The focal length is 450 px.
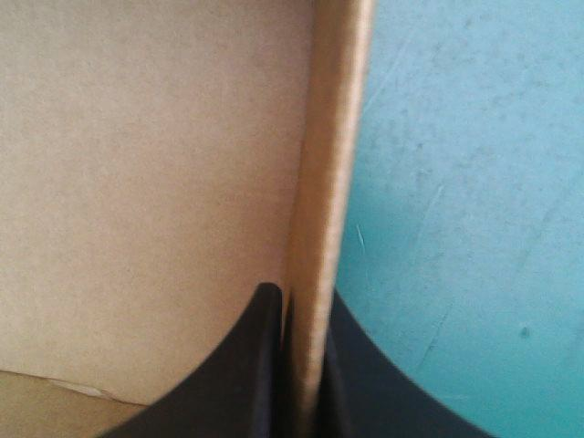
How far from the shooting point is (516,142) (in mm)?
170

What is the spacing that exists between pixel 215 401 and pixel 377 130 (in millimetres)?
127

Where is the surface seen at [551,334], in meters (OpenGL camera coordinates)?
(0.103, -0.054, -0.180)

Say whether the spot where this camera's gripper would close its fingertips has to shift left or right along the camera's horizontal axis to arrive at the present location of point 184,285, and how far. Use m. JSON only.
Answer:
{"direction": "left", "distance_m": 0.043}

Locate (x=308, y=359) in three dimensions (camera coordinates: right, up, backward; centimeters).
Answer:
(0.4, -3.2, -9.1)

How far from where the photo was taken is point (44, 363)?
7.25 inches

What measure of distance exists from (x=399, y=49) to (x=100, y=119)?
0.11m

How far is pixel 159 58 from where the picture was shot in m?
0.17

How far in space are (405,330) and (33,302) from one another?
150mm

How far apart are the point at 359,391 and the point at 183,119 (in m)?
0.12

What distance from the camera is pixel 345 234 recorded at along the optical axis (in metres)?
0.18

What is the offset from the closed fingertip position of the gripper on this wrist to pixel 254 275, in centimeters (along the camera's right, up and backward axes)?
(-1.5, 0.2, -5.2)

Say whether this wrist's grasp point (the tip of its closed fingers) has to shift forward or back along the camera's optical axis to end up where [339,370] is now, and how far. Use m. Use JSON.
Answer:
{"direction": "back", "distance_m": 0.044}

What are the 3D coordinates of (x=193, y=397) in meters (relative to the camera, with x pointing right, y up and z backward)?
(-0.015, -0.030, -0.069)

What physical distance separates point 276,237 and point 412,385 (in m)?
0.10

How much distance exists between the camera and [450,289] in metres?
0.18

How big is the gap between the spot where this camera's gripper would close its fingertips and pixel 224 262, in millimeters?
59

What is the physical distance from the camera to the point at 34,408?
17.6cm

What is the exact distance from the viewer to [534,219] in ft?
0.57

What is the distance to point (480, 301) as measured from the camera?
18.0cm

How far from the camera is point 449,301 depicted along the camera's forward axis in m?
0.18

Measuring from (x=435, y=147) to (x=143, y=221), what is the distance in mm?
115
